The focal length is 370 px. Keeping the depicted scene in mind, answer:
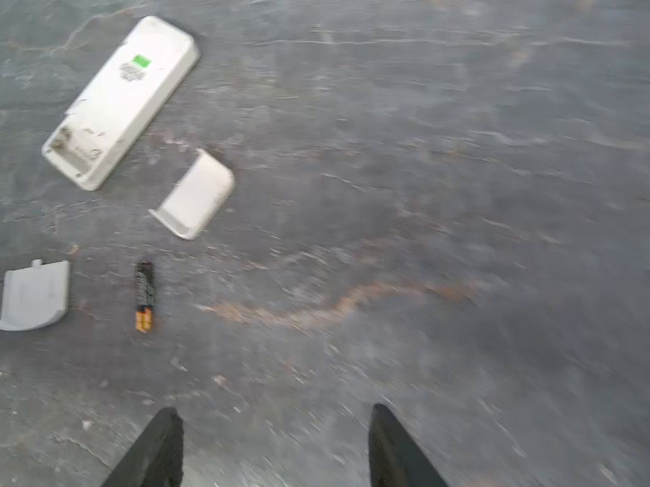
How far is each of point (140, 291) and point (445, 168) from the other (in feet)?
0.72

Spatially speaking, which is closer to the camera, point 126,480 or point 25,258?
point 126,480

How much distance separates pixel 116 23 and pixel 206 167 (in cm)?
17.4

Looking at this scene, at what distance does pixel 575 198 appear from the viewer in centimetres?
24.9

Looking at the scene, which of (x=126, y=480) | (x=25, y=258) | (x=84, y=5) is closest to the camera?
(x=126, y=480)

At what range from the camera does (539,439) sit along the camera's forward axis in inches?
8.58

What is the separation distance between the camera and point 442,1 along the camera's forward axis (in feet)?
0.95

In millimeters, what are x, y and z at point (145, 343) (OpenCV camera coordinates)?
(-120, 62, 232)

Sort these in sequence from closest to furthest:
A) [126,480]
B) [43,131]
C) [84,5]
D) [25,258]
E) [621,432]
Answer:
[126,480] → [621,432] → [25,258] → [43,131] → [84,5]

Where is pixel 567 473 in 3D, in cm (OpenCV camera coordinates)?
(12.2, 11.0, 21.4)

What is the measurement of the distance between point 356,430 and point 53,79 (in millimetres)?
353

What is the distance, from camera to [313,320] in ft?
0.77

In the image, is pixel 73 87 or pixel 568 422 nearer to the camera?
pixel 568 422

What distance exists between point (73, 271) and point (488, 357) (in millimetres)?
277

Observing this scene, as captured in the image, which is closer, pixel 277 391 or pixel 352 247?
pixel 277 391

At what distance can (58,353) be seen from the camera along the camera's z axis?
23.1cm

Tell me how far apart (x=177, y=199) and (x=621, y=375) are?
0.927ft

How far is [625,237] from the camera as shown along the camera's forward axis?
0.797 feet

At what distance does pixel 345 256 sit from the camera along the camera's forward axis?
0.24 meters

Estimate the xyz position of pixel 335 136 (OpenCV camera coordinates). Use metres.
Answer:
(0.006, -0.073, 0.265)

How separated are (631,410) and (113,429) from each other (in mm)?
293

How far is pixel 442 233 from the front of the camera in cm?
24.6

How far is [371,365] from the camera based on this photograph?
0.23m
